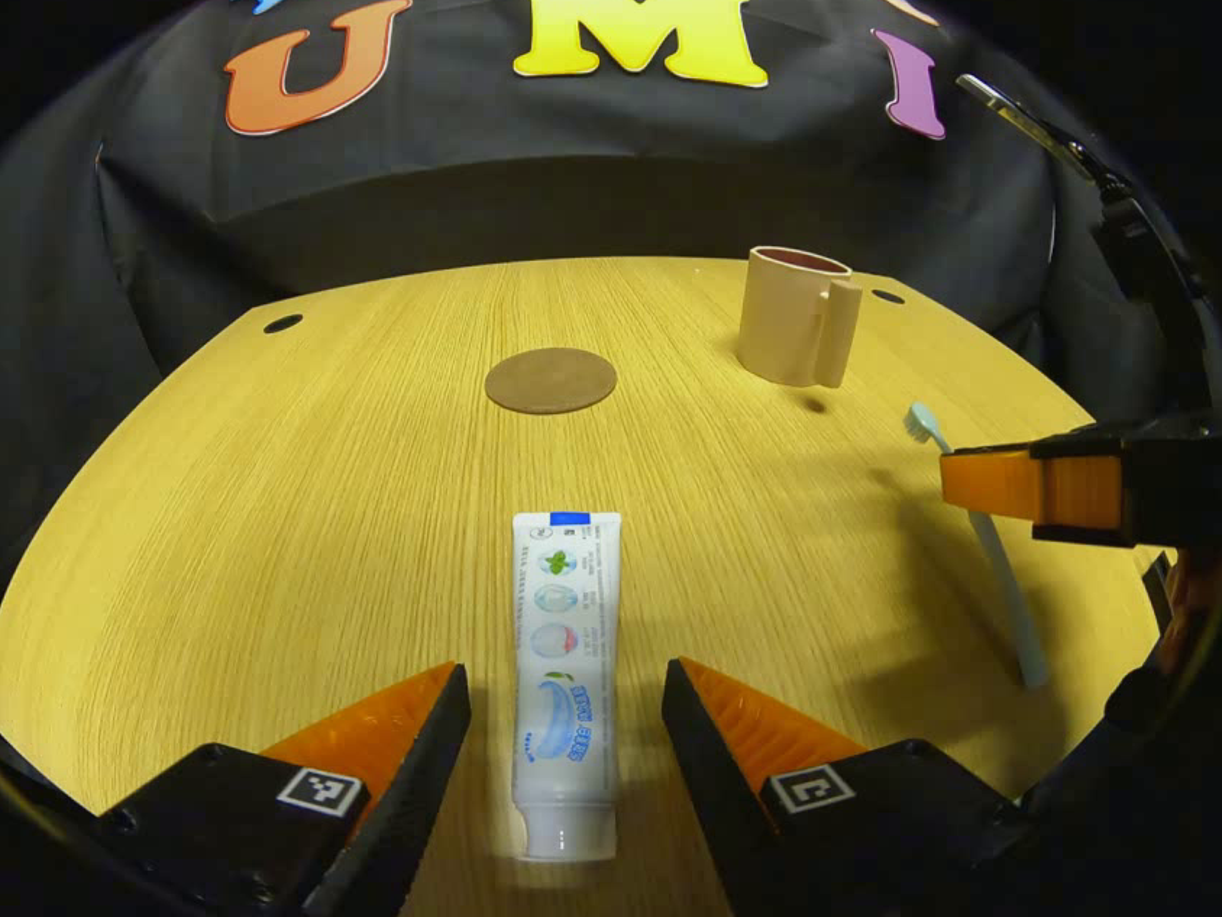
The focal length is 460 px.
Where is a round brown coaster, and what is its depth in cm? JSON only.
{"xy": [553, 380], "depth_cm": 28.6}
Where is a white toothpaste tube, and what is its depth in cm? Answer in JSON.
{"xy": [566, 543], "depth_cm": 17.2}
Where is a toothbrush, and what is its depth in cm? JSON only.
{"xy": [920, 420], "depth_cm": 18.3}
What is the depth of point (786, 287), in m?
0.235
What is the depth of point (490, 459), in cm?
23.4
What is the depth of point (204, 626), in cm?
15.0
